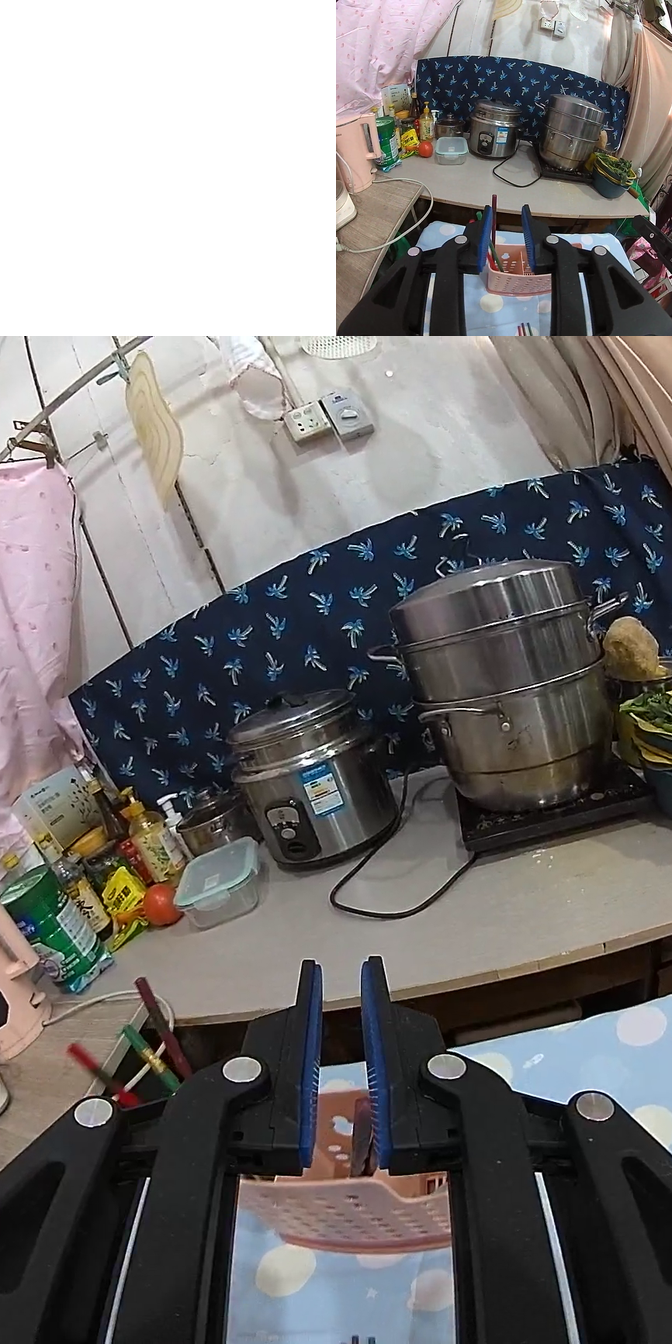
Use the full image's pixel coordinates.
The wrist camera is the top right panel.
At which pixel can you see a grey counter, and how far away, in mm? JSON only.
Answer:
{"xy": [467, 181], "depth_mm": 595}

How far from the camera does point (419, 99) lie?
0.879m

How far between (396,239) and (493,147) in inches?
21.47

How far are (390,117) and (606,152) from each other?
1.089 m

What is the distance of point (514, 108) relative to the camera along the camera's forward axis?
713mm

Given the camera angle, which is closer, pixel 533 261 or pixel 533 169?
pixel 533 261

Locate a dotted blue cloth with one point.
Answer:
(506, 305)

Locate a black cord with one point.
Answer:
[520,186]

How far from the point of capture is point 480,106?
67.1cm

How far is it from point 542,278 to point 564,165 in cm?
53.4

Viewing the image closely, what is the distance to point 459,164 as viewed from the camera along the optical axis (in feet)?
2.243

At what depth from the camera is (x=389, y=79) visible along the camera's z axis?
604 mm

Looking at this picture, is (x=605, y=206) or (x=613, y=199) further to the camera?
(x=613, y=199)

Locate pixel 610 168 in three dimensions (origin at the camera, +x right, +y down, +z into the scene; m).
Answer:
(0.454, 0.002, 0.569)

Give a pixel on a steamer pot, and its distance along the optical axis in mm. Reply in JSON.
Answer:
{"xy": [571, 132], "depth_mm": 591}

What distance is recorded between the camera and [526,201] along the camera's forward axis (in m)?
0.544

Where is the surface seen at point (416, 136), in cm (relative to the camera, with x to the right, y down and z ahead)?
(-44.8, -16.0, 71.0)

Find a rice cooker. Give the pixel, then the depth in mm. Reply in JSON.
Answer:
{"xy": [494, 135], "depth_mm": 686}

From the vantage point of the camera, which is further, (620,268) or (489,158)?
(489,158)

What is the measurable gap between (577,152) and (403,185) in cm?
68.4

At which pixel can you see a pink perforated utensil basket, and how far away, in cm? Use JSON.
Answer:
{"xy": [519, 282], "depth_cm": 23.5}

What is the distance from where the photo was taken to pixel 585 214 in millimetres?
519

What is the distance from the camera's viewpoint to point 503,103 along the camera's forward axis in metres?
0.704
